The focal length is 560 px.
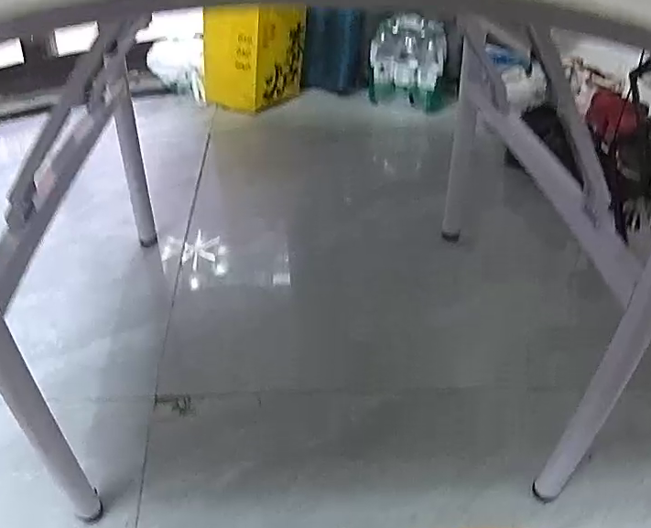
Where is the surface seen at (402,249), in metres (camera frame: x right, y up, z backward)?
(0.122, 0.026, -0.901)

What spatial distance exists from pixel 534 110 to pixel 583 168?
0.793m

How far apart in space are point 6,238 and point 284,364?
1.260 ft

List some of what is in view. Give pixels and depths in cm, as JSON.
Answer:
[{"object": "glossy floor", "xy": [198, 253], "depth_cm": 87.6}]

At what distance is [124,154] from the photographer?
795 millimetres

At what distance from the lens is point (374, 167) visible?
113.2 centimetres

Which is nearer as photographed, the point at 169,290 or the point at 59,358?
the point at 59,358

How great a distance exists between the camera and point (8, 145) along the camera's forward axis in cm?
129.8

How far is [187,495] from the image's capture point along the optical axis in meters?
0.534

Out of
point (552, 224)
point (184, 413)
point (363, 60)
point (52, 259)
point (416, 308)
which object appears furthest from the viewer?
point (363, 60)

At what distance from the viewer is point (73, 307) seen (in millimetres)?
771

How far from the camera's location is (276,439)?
0.597m

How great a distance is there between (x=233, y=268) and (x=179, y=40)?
897mm

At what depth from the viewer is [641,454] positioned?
1.947 feet

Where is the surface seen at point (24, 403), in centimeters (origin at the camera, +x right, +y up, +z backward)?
(-23.5, -9.9, -38.6)

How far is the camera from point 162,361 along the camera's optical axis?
686 millimetres

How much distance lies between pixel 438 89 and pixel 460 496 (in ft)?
3.620

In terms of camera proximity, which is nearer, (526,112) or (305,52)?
(526,112)
